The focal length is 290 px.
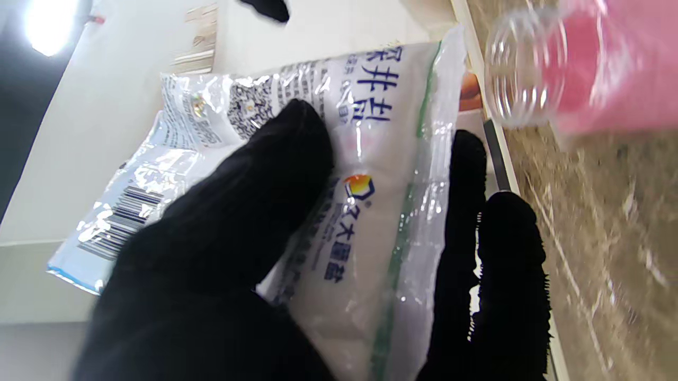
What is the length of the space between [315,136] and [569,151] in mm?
333

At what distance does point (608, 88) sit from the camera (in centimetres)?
10.8

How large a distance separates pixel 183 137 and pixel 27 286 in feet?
2.469

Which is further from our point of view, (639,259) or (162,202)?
(639,259)

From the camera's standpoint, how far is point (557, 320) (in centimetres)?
37.1

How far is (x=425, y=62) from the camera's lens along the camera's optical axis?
0.323 ft

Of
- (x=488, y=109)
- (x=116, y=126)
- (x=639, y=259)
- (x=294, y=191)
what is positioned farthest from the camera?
(x=116, y=126)

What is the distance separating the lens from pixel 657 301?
0.217 metres

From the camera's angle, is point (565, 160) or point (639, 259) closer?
point (639, 259)

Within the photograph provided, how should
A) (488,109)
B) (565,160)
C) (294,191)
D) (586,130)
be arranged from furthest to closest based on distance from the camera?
(488,109)
(565,160)
(586,130)
(294,191)

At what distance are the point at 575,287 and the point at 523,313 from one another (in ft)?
1.036

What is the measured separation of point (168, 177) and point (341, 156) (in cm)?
9.6

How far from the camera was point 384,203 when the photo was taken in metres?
0.090

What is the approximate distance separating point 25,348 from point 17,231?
27.9 cm

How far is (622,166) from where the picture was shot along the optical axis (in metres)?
0.240

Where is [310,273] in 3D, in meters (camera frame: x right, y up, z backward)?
(-0.010, -0.023, -0.086)

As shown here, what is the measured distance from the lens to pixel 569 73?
112mm

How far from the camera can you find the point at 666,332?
0.687 feet

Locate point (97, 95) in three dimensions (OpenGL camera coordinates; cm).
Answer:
(-69.1, 28.0, -80.3)

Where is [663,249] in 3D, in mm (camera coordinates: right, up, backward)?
(235, -40, -207)

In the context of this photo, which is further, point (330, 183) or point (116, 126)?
point (116, 126)

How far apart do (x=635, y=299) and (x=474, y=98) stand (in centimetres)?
47.5

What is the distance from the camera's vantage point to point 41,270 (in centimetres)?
59.5
